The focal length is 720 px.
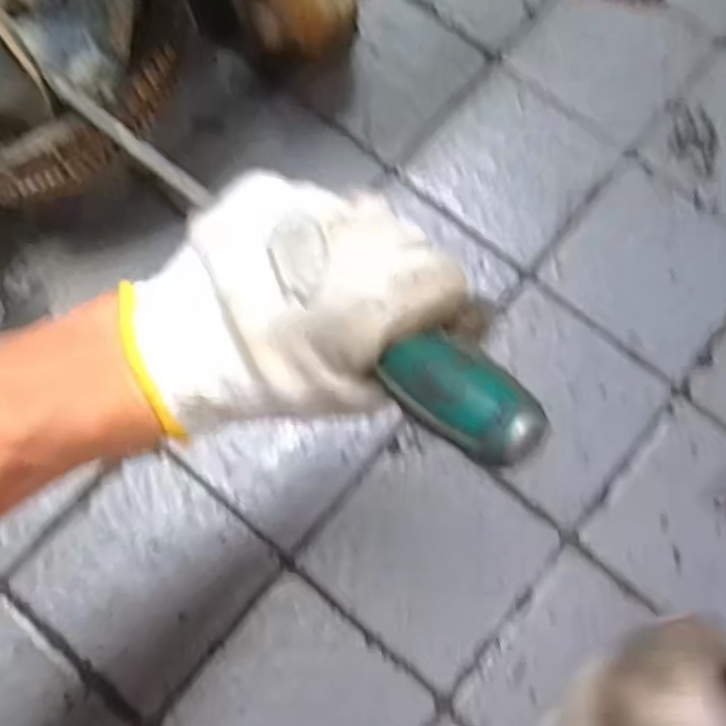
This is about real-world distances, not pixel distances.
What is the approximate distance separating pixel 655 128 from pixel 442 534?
39.5 cm

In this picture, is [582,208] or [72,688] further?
[582,208]

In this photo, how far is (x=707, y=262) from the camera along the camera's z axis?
60.2 centimetres

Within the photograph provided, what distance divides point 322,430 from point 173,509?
128mm

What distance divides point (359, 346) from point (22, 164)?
13.68 inches

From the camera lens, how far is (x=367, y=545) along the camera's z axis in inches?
21.79

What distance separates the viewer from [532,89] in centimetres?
64.1

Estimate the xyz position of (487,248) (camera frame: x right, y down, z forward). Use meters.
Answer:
(0.106, -0.097, 0.615)

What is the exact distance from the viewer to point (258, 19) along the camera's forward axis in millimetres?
573

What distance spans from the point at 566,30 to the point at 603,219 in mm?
185

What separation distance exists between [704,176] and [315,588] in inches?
18.68

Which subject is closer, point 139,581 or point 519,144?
point 139,581

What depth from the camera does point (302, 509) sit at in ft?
1.820

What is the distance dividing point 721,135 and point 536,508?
37.0 centimetres

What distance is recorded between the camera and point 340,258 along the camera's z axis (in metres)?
0.260

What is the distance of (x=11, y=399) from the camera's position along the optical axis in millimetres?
257

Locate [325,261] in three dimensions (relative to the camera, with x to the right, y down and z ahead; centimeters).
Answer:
(-1.3, -3.6, 25.8)

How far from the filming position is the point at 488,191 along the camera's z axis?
62.1cm

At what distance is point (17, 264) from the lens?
1.943 ft

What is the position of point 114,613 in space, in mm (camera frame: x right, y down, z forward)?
(-183, 185, 531)

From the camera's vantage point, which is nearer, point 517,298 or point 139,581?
point 139,581
